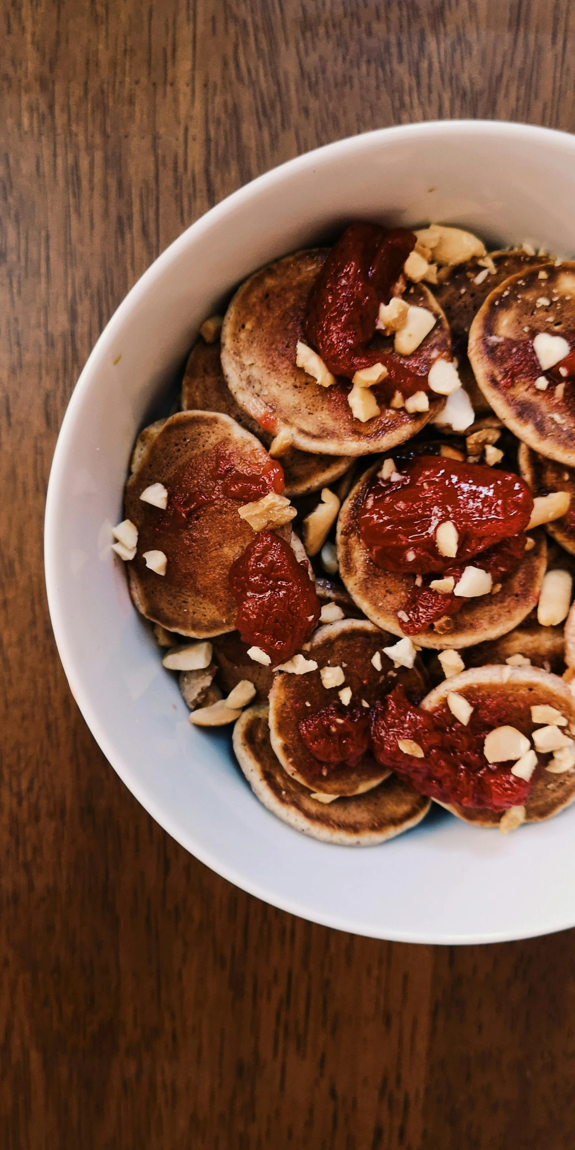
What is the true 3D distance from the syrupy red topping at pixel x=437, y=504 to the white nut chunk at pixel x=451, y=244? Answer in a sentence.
That's roughly 1.9 inches.

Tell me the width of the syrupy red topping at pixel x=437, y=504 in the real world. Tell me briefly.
Close to 0.8 inches.

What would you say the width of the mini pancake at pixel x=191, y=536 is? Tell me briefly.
About 1.6 inches across.

